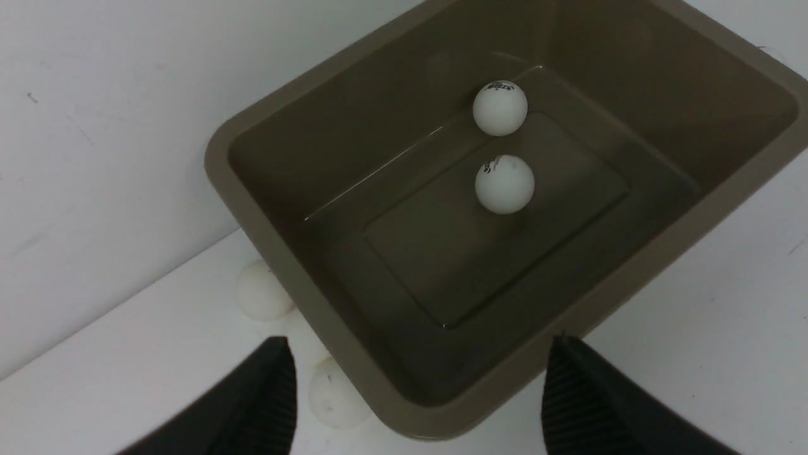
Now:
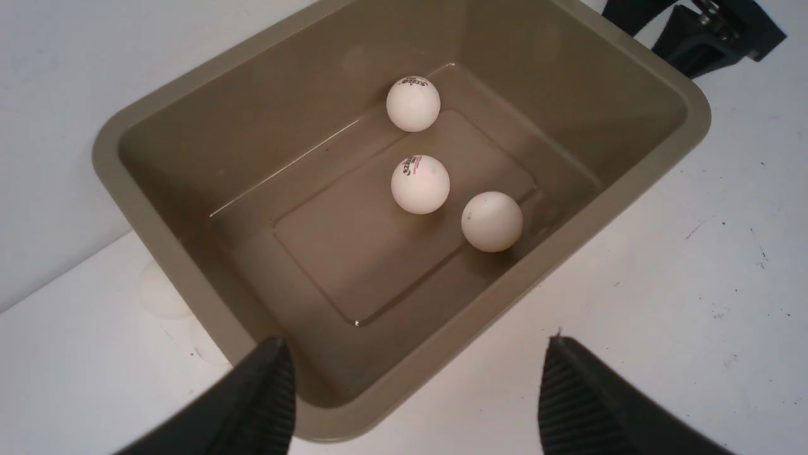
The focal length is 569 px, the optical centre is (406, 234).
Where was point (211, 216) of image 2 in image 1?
[306, 219]
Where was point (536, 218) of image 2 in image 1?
[630, 222]
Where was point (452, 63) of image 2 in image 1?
[539, 65]
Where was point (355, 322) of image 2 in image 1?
[443, 325]
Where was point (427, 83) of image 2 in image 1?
[513, 87]
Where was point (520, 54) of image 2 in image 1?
[612, 55]
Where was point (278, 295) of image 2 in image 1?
[369, 296]
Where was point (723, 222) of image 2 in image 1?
out of view
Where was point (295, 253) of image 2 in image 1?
[384, 255]
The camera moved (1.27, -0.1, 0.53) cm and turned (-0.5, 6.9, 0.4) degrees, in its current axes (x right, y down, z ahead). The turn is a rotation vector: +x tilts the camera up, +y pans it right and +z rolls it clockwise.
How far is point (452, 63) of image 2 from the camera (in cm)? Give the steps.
Same point in image 1: (539, 65)
Lens distortion: small
Without the rotation = (539, 65) rotated by (0.5, -6.9, -0.4) degrees = (467, 62)
Disparity in x = 467 − 452 = 15 px
Pixels from centre = 467 − 406 = 61 px
Depth = (focal length × move right − pixels from centre × move ahead) / disparity = (569 × 1.27 − 61 × 0.53) / 15 = (722.63 − 32.33) / 15 = 690.3 / 15 = 46.0 cm
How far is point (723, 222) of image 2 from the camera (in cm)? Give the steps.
Same point in image 1: out of view, so can't triangulate
Depth ≈ 40.5 cm
